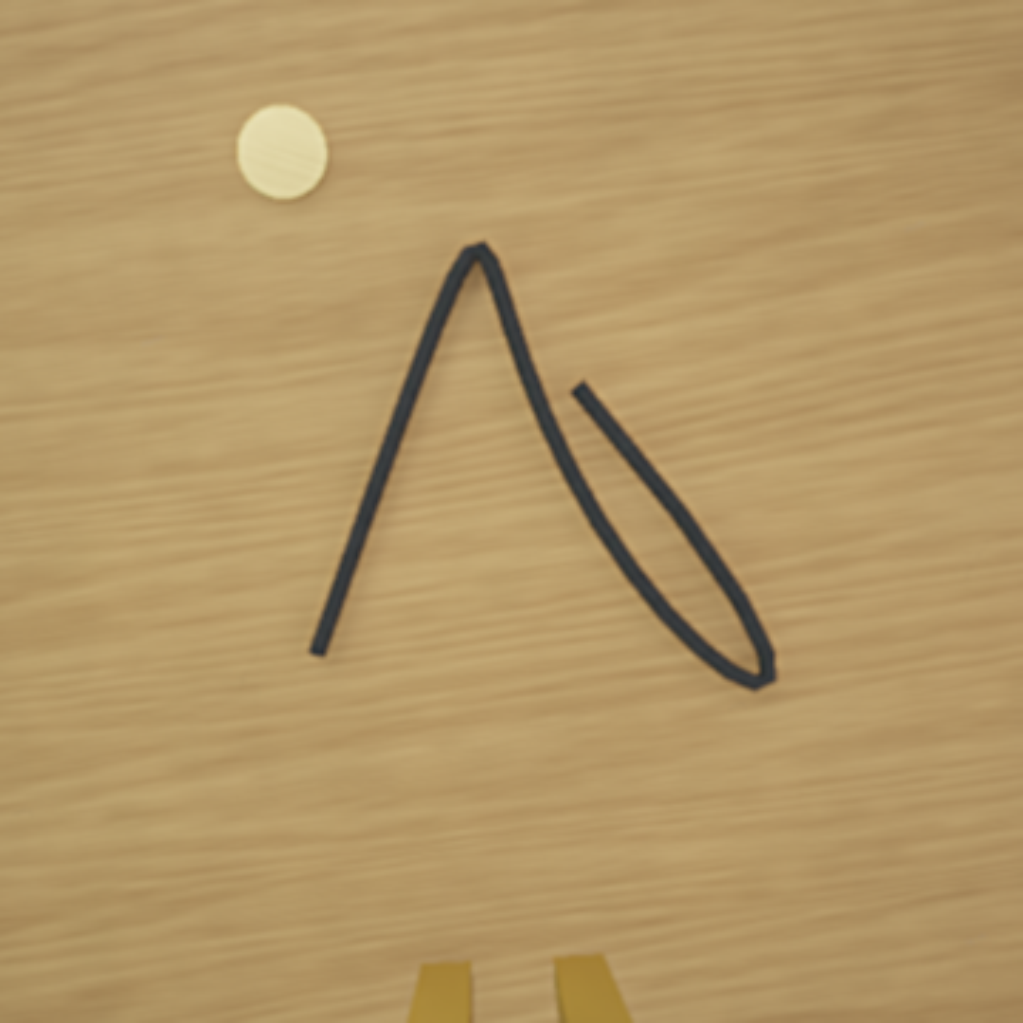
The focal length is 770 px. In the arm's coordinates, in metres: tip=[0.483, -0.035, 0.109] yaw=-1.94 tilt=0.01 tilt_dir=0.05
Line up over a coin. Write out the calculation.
Coin: pixel (282, 152)
Where the gripper would land: (495, 692)
Offset right in the picture ≈ -0.048 m
Offset up in the picture ≈ 0.147 m
Picture right, in the arm's axes = (cos(yaw), sin(yaw)) = (cos(-1.94), sin(-1.94)) = (-0.361, -0.933)
Picture up, in the arm's axes = (-sin(yaw), cos(yaw)) = (0.933, -0.361)
Move = offset right × picture right + offset up × picture up = -0.048 × (-0.361, -0.933) + 0.147 × (0.933, -0.361) = (0.154, -0.008) m
Target = tip + move = (0.483, -0.035) + (0.154, -0.008) = (0.637, -0.043) m
Distance to move = √(0.154² + (-0.008)²) = 0.154 m
Lined up before moving (within 0.02 m)? 0.154 ≥ 0.02, so no
